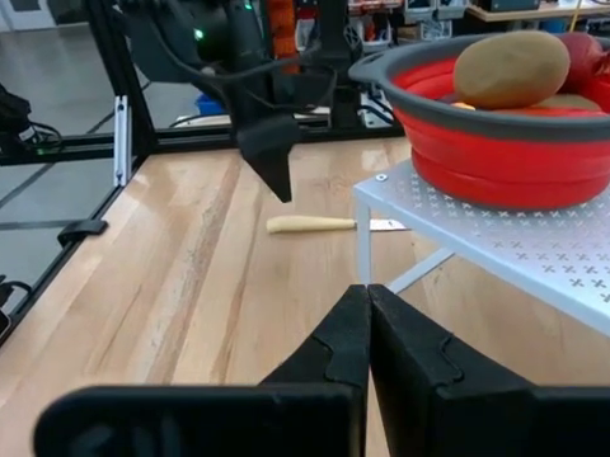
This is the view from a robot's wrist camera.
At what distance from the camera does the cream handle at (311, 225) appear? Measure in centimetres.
approximately 51.6 cm
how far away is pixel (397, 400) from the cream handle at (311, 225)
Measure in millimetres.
approximately 443 mm
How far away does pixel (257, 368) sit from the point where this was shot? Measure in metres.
approximately 0.357 m
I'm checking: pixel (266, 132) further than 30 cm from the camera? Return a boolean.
true
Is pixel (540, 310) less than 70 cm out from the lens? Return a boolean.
true
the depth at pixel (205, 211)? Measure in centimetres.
approximately 57.8 cm
